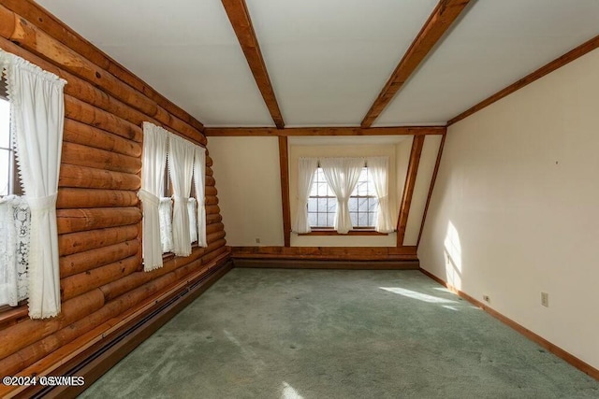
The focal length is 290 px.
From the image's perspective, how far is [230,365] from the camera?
2.49 metres

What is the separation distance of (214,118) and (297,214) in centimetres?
260

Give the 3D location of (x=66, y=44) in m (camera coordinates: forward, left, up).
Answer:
(2.19, 1.74, 1.16)

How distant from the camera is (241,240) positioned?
6.28m

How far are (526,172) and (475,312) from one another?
1.84 m

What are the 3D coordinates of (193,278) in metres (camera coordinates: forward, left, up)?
(4.27, 1.55, -1.16)

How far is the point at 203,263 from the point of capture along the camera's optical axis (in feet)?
16.1

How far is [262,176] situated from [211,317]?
270cm

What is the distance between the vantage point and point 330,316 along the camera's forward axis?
11.8 feet

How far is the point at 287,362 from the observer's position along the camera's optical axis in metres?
2.55

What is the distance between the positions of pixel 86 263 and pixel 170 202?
5.26 feet

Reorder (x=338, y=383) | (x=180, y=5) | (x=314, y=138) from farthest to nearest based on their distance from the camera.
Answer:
(x=314, y=138) → (x=338, y=383) → (x=180, y=5)

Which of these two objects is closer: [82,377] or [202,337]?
[82,377]

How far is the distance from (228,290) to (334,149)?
342cm

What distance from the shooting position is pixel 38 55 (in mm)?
1991

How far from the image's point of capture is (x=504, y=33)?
223 centimetres

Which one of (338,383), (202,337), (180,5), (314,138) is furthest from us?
(314,138)

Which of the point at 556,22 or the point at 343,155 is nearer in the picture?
the point at 556,22

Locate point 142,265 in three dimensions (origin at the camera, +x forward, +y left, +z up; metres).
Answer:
(3.17, 1.70, -0.72)

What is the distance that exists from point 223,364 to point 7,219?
1877mm

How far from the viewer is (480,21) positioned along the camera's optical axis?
2.08 m

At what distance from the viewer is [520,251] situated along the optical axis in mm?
3154
